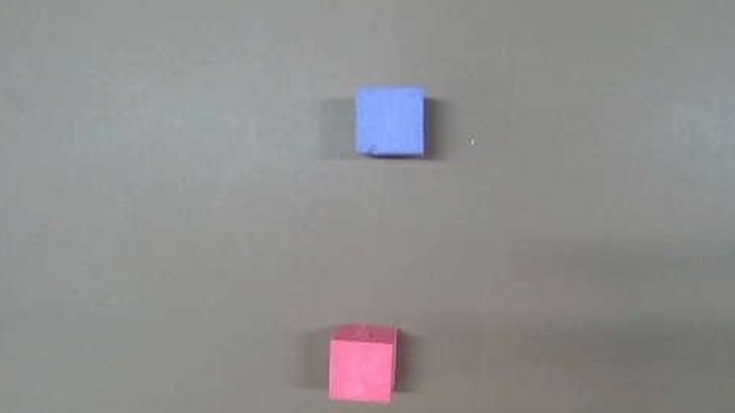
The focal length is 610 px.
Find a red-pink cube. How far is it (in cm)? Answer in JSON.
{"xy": [364, 349], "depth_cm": 57.8}
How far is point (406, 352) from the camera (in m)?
0.636
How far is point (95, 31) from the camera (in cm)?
60.6
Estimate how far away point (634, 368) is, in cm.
63.1
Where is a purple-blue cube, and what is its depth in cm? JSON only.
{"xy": [389, 111], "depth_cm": 55.2}
